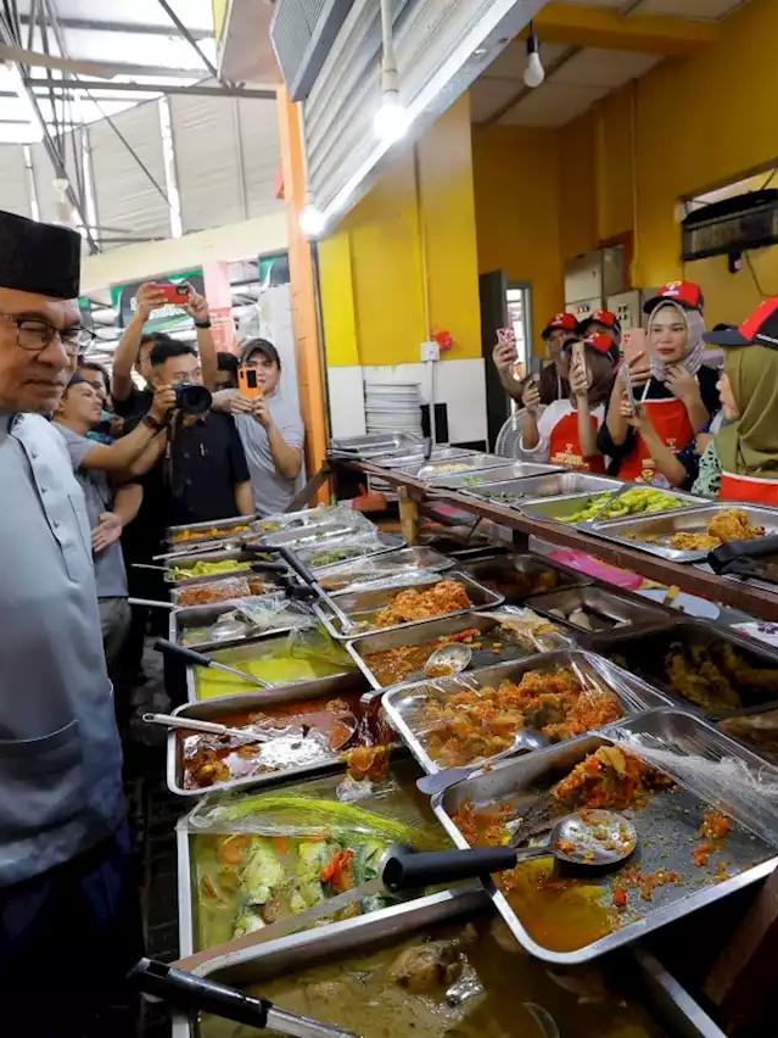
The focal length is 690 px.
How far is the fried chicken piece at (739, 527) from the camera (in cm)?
183.2
